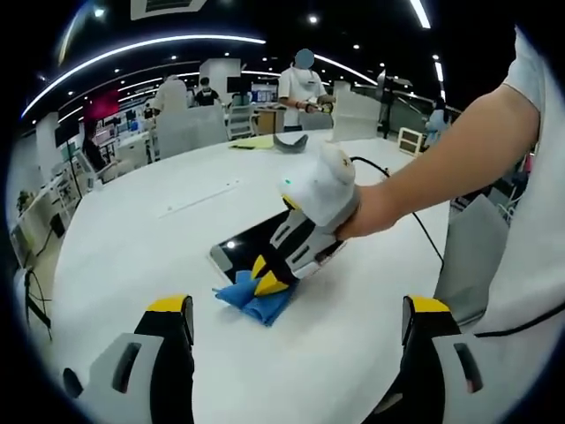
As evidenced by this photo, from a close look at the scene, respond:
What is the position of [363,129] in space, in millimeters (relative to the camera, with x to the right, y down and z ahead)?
(558, -710, 1325)

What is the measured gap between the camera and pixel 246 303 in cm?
22.9

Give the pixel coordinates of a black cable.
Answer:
(425, 231)

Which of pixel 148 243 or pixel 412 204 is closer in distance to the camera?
pixel 412 204

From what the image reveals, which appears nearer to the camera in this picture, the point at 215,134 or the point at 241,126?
the point at 215,134

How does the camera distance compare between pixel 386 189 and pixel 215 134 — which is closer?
pixel 386 189

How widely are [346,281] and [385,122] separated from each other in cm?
227.2

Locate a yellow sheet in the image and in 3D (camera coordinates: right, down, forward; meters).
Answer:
[252,141], at (-0.254, -0.450, 1.035)

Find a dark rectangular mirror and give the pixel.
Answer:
[247, 240]

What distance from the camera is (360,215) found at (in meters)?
0.213

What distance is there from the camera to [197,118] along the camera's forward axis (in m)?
0.912

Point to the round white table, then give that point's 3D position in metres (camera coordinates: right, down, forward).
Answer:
[159, 238], at (-0.306, 0.050, 0.341)

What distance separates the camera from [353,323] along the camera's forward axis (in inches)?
9.15

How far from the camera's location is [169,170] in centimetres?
66.5

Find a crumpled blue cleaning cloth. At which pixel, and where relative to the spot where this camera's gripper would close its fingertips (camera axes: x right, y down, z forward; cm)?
(256, 299), offset (-5.0, 6.3, 11.4)

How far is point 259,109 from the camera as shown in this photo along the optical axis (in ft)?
13.184

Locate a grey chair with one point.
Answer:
[472,256]

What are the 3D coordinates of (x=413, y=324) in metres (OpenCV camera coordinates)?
(0.060, 0.054, 0.068)

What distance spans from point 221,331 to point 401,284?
1.021 ft

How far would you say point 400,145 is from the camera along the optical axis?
121.3 cm

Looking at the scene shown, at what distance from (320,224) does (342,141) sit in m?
1.175

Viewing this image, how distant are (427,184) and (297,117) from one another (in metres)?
1.560

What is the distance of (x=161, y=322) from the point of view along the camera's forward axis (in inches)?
2.44
